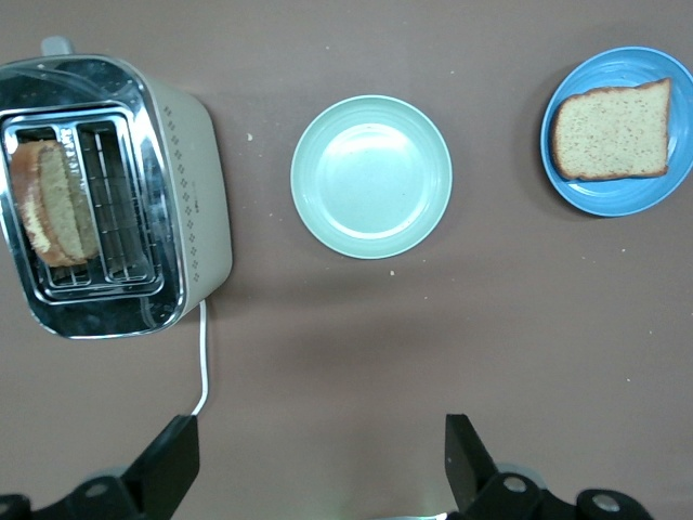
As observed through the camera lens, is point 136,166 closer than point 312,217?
Yes

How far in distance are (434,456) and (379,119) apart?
48.8 centimetres

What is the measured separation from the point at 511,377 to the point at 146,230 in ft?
1.672

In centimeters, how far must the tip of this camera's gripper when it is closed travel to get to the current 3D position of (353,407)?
46.8

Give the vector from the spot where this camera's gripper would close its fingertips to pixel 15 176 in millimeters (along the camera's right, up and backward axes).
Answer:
(-246, 130, -154)

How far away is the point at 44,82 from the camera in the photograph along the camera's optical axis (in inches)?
13.58

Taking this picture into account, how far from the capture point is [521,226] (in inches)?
21.86

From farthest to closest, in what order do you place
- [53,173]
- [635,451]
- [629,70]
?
[635,451]
[629,70]
[53,173]

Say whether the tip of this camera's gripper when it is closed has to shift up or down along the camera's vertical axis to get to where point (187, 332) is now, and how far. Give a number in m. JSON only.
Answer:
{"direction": "down", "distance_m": 0.032}

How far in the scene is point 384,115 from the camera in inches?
20.17

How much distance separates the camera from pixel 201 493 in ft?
2.096

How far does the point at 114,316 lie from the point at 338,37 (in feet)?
1.322

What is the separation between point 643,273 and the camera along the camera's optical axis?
0.568 metres

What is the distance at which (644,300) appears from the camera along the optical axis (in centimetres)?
57.6

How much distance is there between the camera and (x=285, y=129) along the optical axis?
0.529 metres

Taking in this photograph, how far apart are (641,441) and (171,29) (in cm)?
86.1

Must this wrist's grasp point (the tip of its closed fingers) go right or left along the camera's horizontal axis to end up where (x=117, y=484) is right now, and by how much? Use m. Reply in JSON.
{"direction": "left", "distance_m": 0.049}

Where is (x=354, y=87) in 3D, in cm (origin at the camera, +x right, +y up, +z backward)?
(0.6, 22.0, -51.9)

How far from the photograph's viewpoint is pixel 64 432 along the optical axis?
0.616 meters

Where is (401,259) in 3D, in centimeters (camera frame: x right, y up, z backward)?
(6.9, 0.7, -56.4)

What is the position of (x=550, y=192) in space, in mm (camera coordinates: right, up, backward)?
(262, 94, -546)

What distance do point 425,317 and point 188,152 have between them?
362 mm

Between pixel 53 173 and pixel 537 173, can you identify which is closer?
pixel 53 173

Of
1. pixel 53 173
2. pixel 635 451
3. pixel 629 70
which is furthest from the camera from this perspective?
pixel 635 451

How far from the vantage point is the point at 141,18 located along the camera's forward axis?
19.82 inches

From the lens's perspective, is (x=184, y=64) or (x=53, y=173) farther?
(x=184, y=64)

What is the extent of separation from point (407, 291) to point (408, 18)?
0.342 meters
